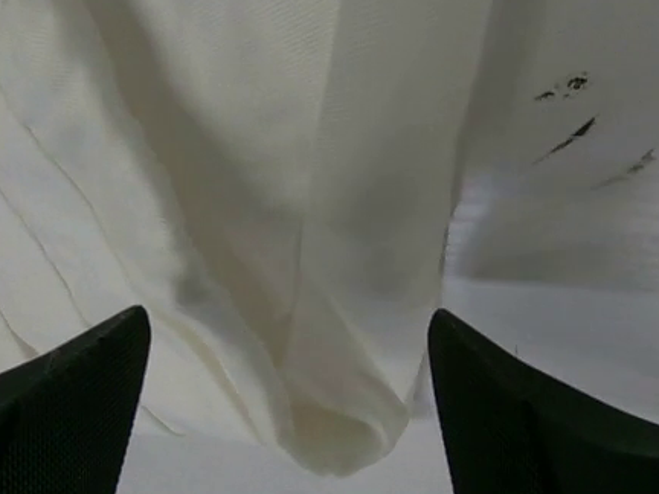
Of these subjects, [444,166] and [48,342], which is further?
[48,342]

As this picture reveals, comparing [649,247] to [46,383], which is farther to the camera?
[649,247]

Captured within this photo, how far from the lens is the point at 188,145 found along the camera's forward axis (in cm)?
16.2

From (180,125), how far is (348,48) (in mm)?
52

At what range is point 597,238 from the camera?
5.46 inches

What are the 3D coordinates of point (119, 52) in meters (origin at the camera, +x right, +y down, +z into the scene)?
(-0.054, -0.050, 0.152)

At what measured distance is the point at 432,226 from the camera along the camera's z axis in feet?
0.502

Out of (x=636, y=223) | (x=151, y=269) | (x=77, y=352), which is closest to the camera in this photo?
(x=77, y=352)

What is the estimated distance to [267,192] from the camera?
0.165 metres

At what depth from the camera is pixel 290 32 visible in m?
0.138

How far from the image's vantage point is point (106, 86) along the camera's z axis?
150 millimetres

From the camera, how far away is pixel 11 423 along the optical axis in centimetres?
8.1

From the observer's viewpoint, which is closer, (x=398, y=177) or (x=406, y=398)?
(x=398, y=177)

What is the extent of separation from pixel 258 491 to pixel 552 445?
203 mm

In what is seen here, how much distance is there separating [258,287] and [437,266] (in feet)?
0.171

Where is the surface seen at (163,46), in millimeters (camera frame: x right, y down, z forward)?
(-42, -51, 151)

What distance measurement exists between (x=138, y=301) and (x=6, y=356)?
108mm

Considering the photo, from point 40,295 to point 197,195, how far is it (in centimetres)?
9.8

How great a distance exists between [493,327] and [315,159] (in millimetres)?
66

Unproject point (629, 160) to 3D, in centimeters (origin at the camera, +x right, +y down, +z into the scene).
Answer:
(6.3, -1.8, 12.7)

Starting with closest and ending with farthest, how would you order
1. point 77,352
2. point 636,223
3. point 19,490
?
1. point 19,490
2. point 77,352
3. point 636,223

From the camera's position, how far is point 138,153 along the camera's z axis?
6.01 inches

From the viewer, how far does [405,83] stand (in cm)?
13.5
